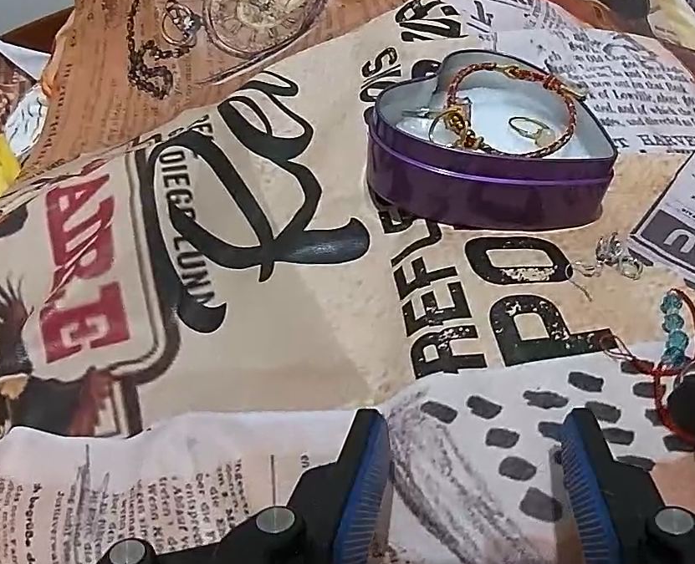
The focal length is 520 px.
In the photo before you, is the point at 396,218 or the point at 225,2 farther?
the point at 225,2

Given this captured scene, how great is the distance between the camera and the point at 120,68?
452mm

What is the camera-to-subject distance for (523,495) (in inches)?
4.70

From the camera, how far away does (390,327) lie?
177mm

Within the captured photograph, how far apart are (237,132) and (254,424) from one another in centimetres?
16.4

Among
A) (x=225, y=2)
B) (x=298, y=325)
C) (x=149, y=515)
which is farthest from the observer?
(x=225, y=2)

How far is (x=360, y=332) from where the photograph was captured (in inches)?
7.10

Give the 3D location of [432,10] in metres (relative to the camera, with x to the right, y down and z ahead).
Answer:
(0.052, -0.198, 0.334)

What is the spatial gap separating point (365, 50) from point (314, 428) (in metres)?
0.23

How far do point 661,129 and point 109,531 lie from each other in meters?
0.31

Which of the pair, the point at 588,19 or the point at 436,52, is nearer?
the point at 436,52

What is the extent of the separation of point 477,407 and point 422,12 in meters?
0.31

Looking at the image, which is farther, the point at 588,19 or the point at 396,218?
the point at 588,19

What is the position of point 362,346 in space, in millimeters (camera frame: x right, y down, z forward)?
(5, 22, 176)

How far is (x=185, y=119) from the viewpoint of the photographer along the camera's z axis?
391 millimetres

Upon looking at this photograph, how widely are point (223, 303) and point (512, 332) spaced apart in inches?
4.48

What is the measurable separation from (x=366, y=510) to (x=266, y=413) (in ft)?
0.24

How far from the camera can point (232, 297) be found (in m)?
0.21

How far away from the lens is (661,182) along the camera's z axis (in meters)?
0.21

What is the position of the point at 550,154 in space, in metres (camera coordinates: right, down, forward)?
(0.081, -0.054, 0.195)

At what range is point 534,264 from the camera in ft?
0.60

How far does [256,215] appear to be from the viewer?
0.785 ft

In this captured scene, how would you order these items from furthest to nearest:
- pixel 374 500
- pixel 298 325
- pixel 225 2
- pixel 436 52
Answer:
1. pixel 225 2
2. pixel 436 52
3. pixel 298 325
4. pixel 374 500
